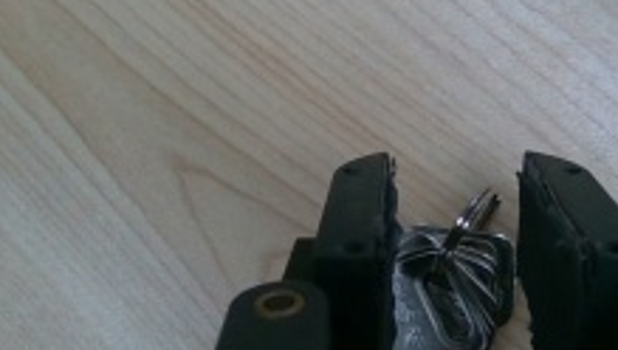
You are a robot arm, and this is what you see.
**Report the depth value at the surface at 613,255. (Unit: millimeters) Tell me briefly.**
67 mm, roughly.

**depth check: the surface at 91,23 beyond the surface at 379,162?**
yes

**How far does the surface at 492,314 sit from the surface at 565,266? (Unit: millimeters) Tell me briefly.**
The distance is about 46 mm.

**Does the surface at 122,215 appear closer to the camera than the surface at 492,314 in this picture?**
no

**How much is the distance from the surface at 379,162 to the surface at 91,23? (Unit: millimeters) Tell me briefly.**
89 mm

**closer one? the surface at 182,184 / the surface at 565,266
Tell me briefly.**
Looks like the surface at 565,266.

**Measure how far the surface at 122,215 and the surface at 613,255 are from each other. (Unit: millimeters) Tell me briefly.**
approx 109 mm

